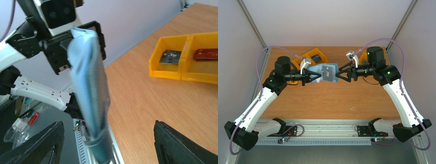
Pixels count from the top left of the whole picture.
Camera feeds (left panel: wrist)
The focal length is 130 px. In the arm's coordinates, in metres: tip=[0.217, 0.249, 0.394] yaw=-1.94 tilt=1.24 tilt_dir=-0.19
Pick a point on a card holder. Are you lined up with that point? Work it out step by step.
Card holder: pixel (90, 92)
Going straight down, the gripper lands at: (108, 128)
Offset right in the picture ≈ 0.003 m
Offset up in the picture ≈ 0.011 m
Picture right, in the arm's axes = (cos(yaw), sin(yaw)) = (cos(-1.94), sin(-1.94)) = (-0.361, -0.933)
Picture up, in the arm's axes = (-sin(yaw), cos(yaw)) = (0.933, -0.361)
Move = offset right × picture right + offset up × picture up = 0.003 × (-0.361, -0.933) + 0.011 × (0.933, -0.361) = (0.009, -0.007) m
New position = tip + move = (0.217, 0.249) + (0.009, -0.007) = (0.226, 0.242) m
Length of the move = √(0.009² + (-0.007)²) = 0.011 m
Lined up (within 0.02 m)? 0.011 < 0.02, so yes
